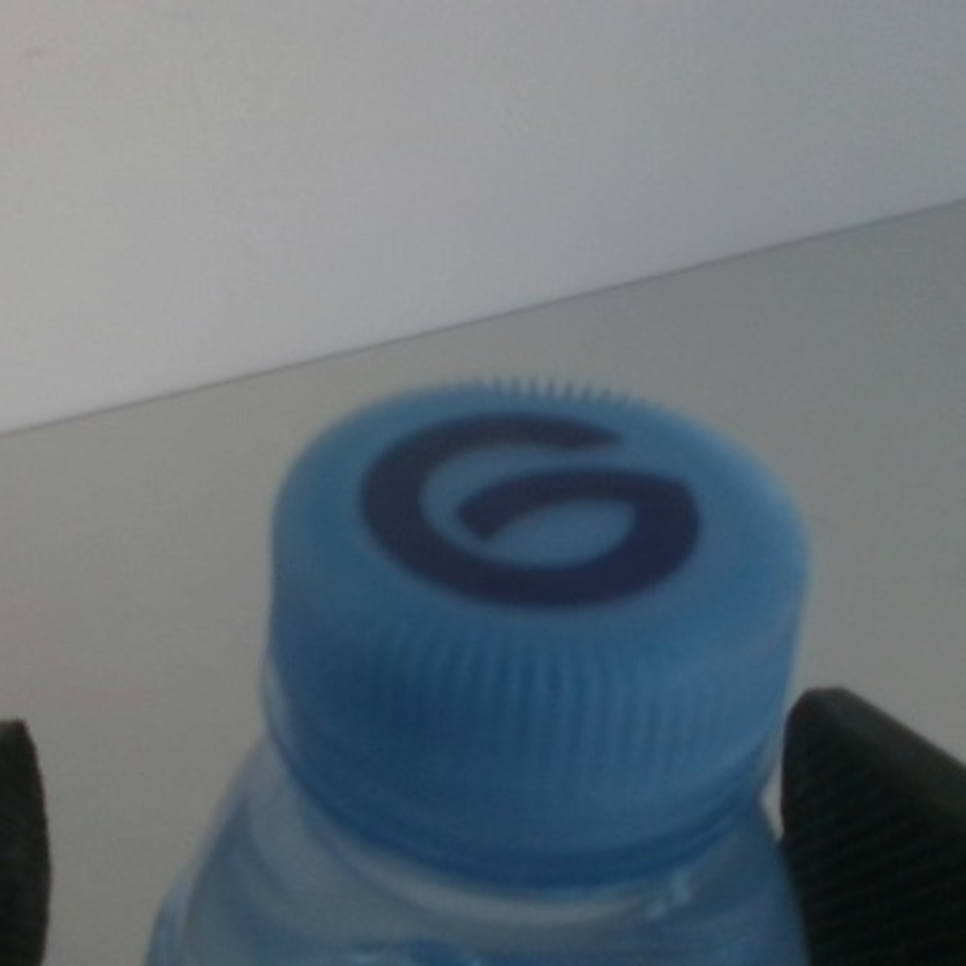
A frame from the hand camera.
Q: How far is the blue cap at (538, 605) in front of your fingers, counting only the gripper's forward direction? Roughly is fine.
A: 184 mm.
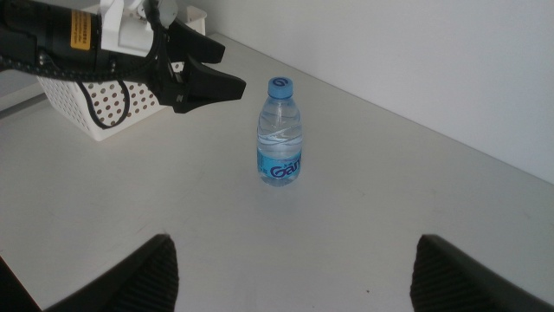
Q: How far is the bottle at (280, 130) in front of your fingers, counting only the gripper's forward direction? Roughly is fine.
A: 392 mm.
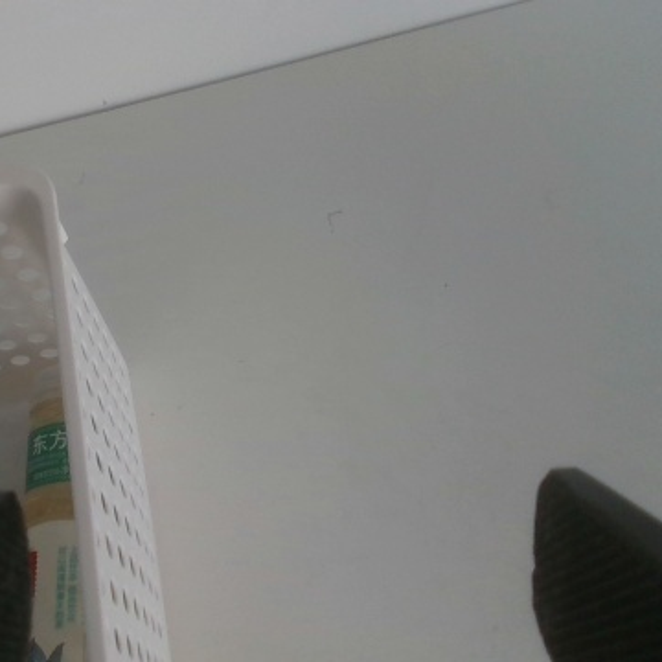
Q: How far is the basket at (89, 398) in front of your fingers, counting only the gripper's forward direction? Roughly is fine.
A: 158 mm.
